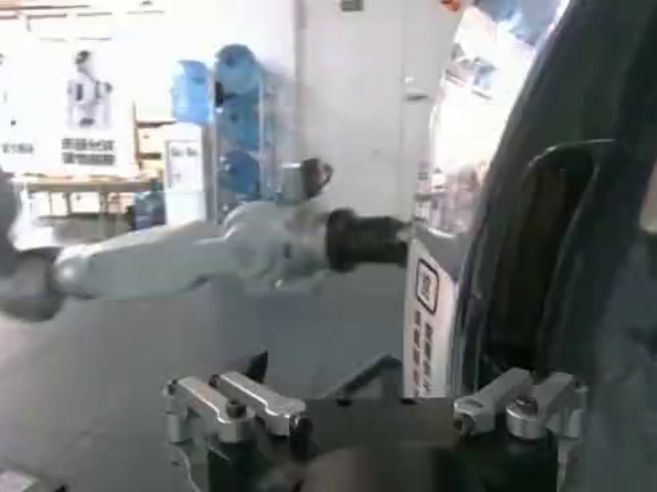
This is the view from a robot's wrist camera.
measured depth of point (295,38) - 404.4 centimetres
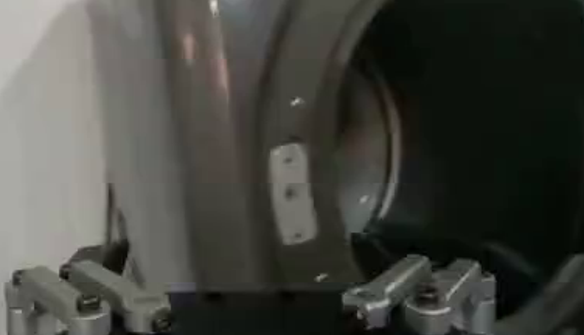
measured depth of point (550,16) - 59.7 centimetres
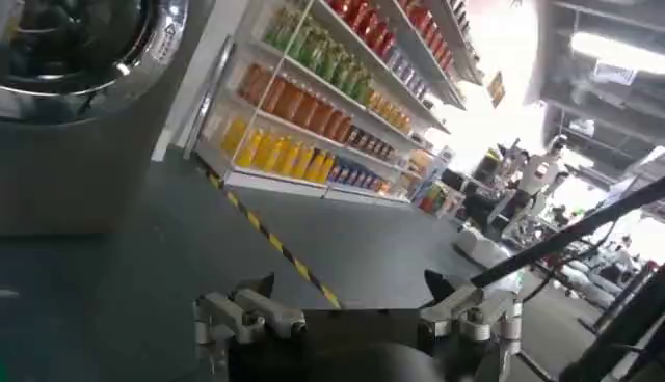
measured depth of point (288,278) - 134.3 centimetres
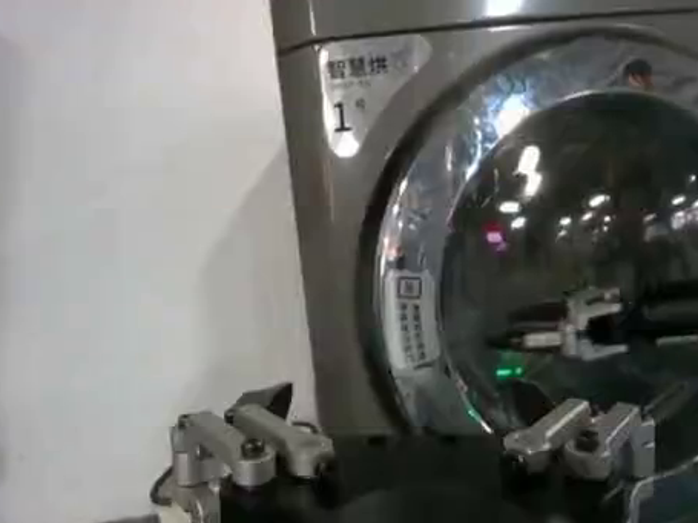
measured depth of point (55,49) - 144.3 centimetres
